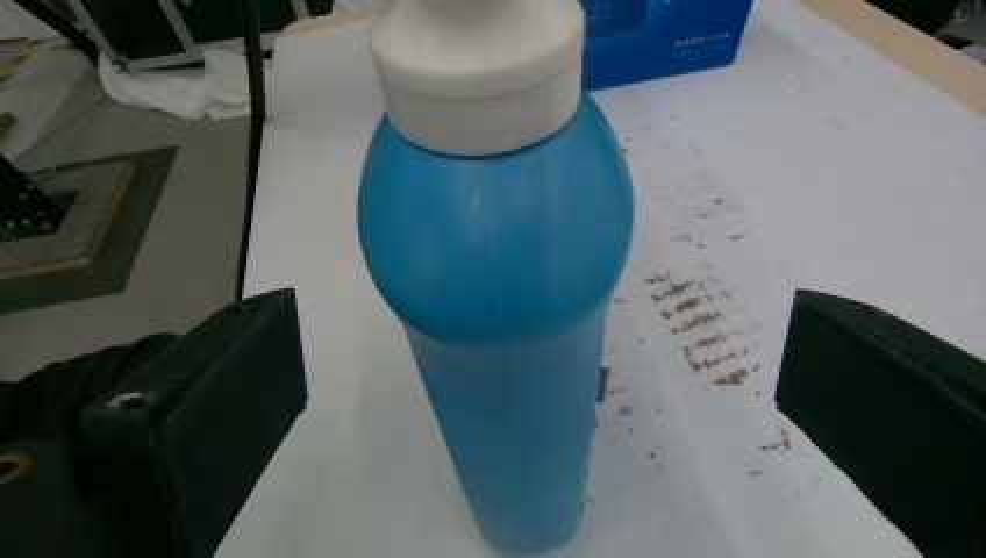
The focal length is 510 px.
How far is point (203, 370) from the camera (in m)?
0.07
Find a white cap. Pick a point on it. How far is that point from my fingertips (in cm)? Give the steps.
Where the fingertips would meet: pixel (531, 317), depth ≈ 11.2 cm
White cap: pixel (477, 59), depth ≈ 6.4 cm
Forward = object depth - fingertip depth = 6.4 - 11.2 = -4.8 cm
Right of the fingertips ≈ -1.1 cm
Down from the fingertips ≈ -3.6 cm
Distance = √(forward² + right² + down²) = √((-4.8)² + (-1.1)² + (-3.6)²) = 6.1 cm
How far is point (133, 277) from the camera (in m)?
1.22
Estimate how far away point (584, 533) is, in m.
0.20
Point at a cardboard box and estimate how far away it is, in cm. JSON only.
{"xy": [652, 38], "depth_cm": 37.6}
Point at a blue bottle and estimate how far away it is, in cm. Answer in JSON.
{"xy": [498, 224], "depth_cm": 7.6}
